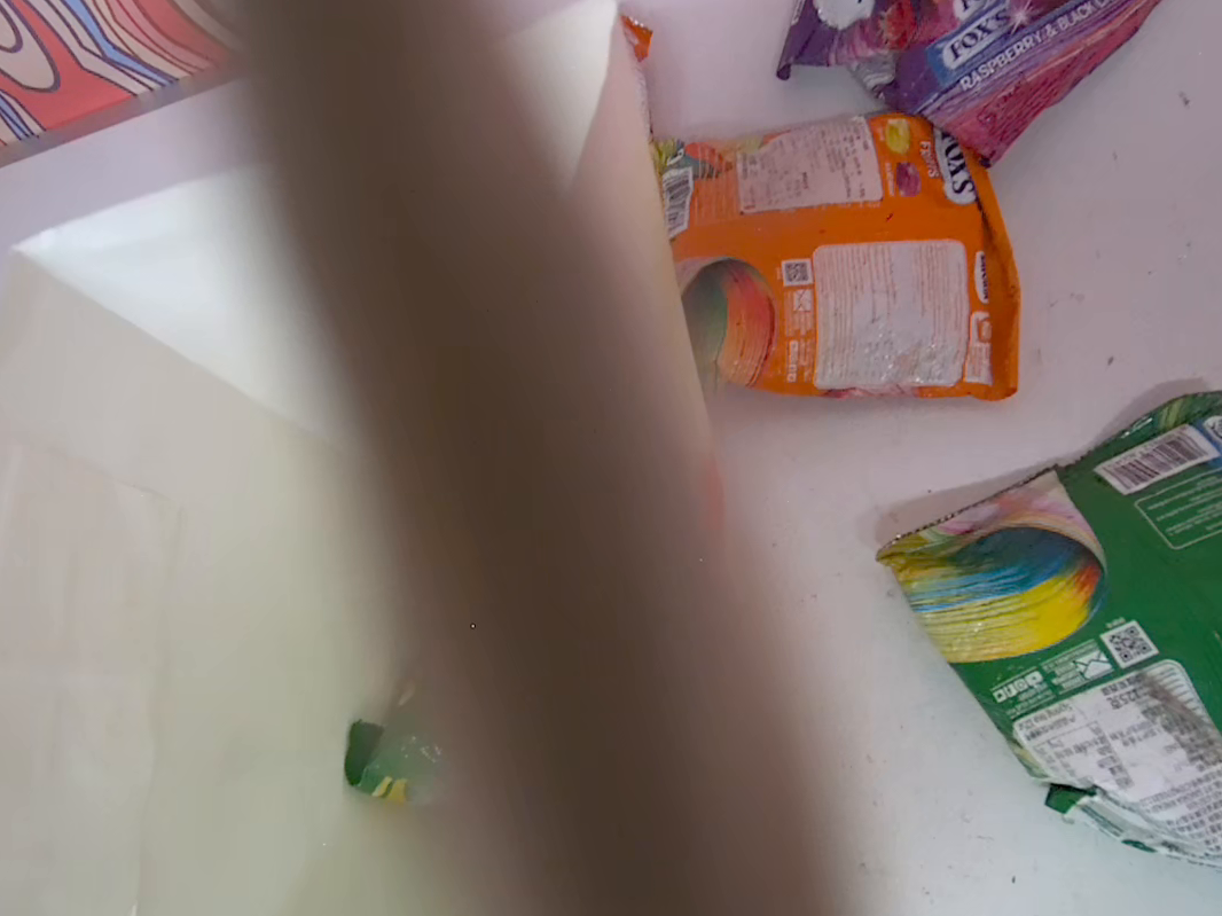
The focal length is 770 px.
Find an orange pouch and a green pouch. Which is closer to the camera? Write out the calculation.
Orange pouch: pixel (844, 258), depth ≈ 32.4 cm
Green pouch: pixel (1157, 631), depth ≈ 26.0 cm
Compare the depths: 26.0 < 32.4
Closer: green pouch
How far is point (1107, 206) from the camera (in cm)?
32.5
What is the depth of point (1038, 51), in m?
0.311
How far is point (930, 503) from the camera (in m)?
0.326
